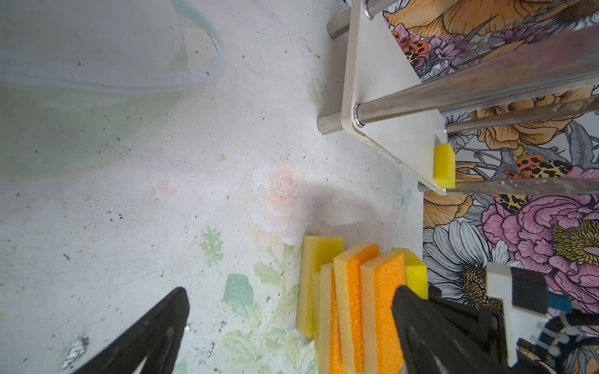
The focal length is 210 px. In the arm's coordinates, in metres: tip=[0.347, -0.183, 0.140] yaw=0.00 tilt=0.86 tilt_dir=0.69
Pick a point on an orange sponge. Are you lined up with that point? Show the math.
Orange sponge: at (365, 251)
Spot straight below the gripper: (197, 243)
Error right in the image ≈ 0.156 m
Error up in the image ≈ -0.019 m
Image right, in the arm's axes = (cos(yaw), sin(yaw)) = (cos(0.00), sin(0.00)) = (1.000, 0.000)
Image up, in the arm's axes = (-sin(yaw), cos(yaw)) = (0.000, 1.000)
Move = error right × image right + error up × image up = 0.156 × (1.000, 0.000) + (-0.019) × (0.000, 1.000) = (0.156, -0.019) m
New position = tip + move = (0.347, -0.183) + (0.156, -0.019) = (0.503, -0.202) m
Distance to move = √(0.156² + (-0.019)²) = 0.157 m
Lined up (within 0.02 m)? 0.157 ≥ 0.02, so no
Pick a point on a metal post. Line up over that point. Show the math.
Metal post: at (338, 26)
Spot straight below the gripper: (197, 243)
Error right in the image ≈ 0.207 m
Error up in the image ≈ 0.291 m
Image right, in the arm's axes = (cos(yaw), sin(yaw)) = (cos(0.00), sin(0.00)) = (1.000, 0.000)
Image up, in the arm's axes = (-sin(yaw), cos(yaw)) = (0.000, 1.000)
Move = error right × image right + error up × image up = 0.207 × (1.000, 0.000) + 0.291 × (0.000, 1.000) = (0.207, 0.291) m
New position = tip + move = (0.347, -0.183) + (0.207, 0.291) = (0.554, 0.108) m
Distance to move = √(0.207² + 0.291²) = 0.357 m
Lined up already (within 0.02 m)? 0.357 ≥ 0.02, so no
